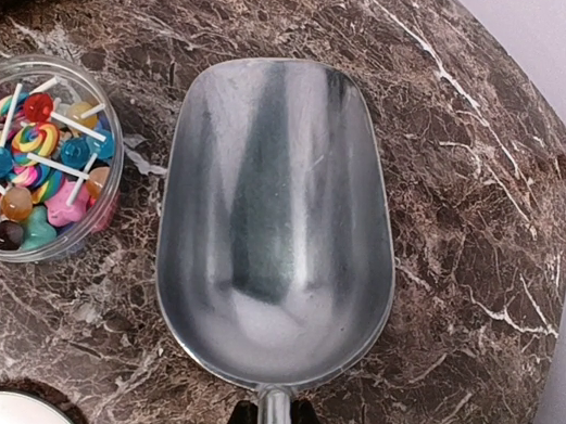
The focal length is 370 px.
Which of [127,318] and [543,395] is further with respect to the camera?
[543,395]

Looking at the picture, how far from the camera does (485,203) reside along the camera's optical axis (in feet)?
0.986

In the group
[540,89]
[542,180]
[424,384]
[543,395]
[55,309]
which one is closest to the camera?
[55,309]

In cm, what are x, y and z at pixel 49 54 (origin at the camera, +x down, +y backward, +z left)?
(-9.6, -17.9, 13.8)

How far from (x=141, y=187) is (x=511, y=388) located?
35.7 cm

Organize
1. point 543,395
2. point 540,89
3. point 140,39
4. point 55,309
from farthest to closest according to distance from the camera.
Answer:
point 540,89
point 543,395
point 140,39
point 55,309

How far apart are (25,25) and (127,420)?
242mm

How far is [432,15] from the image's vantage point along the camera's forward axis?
330 millimetres

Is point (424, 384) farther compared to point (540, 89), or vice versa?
point (540, 89)

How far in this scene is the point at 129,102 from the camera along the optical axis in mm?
195

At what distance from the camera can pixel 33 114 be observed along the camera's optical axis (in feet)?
0.440

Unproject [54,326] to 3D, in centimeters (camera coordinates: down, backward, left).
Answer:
(5.7, -15.7, 11.5)

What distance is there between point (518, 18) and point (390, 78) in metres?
0.268

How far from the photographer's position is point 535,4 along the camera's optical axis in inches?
13.34

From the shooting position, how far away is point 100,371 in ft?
0.532

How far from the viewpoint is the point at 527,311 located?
1.006ft

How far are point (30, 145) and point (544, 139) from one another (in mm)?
507

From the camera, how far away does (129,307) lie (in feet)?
0.574

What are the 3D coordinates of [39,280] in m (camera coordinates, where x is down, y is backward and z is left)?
(0.034, -0.159, 0.123)

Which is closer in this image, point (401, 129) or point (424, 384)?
point (424, 384)

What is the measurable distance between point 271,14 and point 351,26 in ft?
0.234

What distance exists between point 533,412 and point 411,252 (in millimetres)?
259

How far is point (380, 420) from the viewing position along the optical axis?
220 millimetres
